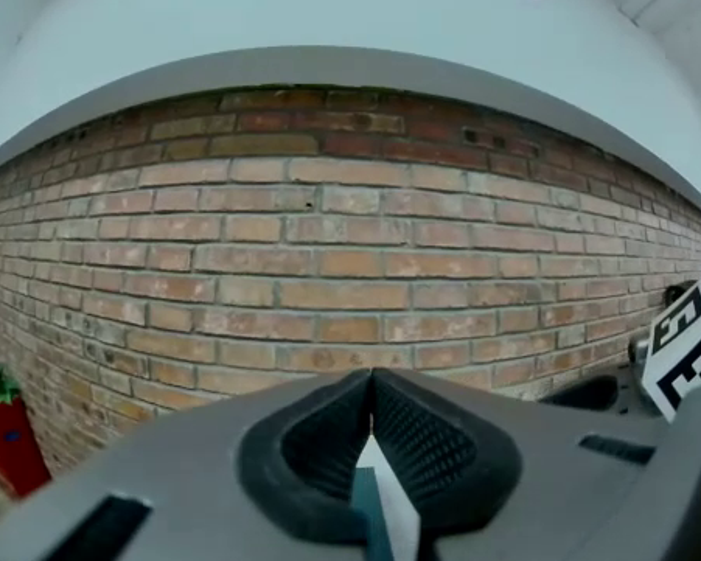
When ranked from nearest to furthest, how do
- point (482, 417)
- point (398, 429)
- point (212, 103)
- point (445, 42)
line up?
point (482, 417) < point (398, 429) < point (445, 42) < point (212, 103)

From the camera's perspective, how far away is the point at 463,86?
325mm

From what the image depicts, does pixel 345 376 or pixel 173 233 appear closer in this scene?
pixel 345 376

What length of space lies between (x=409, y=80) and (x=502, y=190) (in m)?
0.298

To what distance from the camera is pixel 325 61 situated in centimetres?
30.0

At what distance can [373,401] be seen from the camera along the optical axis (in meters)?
0.109

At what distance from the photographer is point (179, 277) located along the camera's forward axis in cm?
40.5

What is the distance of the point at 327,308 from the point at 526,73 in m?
0.593

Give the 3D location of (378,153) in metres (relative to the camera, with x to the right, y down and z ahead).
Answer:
(0.052, -0.247, 0.412)

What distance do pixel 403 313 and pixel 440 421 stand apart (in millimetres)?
357

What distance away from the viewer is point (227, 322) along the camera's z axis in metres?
0.409

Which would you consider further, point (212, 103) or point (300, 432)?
point (212, 103)

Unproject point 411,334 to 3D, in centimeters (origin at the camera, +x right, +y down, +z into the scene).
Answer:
(11.0, 10.1, 41.8)

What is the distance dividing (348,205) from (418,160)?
0.170 metres

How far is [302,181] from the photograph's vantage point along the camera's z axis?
40.9 centimetres

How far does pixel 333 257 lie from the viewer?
16.24 inches

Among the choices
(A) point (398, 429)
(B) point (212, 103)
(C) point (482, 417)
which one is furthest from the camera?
(B) point (212, 103)

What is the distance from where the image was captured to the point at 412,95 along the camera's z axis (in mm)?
408

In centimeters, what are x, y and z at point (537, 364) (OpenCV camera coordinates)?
(41.3, 20.0, 42.8)

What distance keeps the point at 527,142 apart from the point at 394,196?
389 mm

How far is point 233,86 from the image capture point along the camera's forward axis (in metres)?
0.353

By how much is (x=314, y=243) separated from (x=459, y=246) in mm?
273

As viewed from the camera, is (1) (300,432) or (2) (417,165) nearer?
(1) (300,432)
